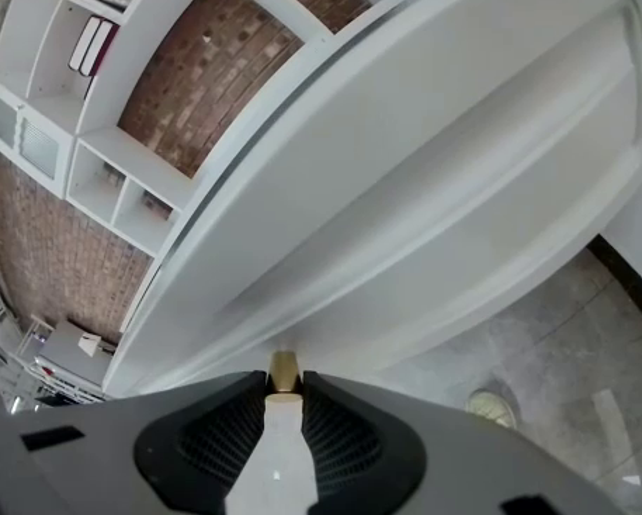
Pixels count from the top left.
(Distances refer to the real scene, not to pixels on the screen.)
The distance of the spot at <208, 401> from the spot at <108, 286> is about 1926 millimeters.
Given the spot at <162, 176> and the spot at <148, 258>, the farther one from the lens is the spot at <148, 258>.
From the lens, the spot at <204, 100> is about 663 millimeters away.
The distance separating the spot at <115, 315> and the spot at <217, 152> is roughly 1841 millimeters.
